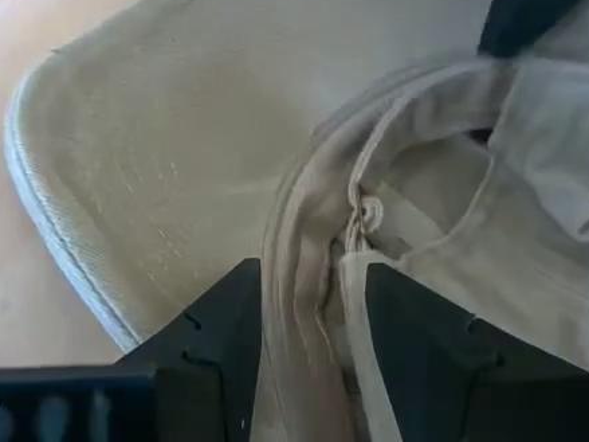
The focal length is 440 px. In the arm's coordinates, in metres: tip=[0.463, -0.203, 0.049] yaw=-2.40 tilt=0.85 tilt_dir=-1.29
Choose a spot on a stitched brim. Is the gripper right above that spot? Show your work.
Stitched brim: at (62, 227)
Spot straight below the gripper: (293, 290)
Offset right in the image ≈ -0.060 m
Offset up in the image ≈ 0.013 m
Image right, in the arm's axes = (cos(yaw), sin(yaw)) = (cos(-2.40), sin(-2.40)) = (-0.737, -0.675)
Image up, in the arm's axes = (-sin(yaw), cos(yaw)) = (0.675, -0.737)
Move = offset right × image right + offset up × image up = -0.060 × (-0.737, -0.675) + 0.013 × (0.675, -0.737) = (0.053, 0.031) m
Goal = tip + move = (0.463, -0.203) + (0.053, 0.031) = (0.516, -0.172) m
Length of the move = √(0.053² + 0.031²) = 0.061 m
Lined up (within 0.02 m)? 0.061 ≥ 0.02, so no
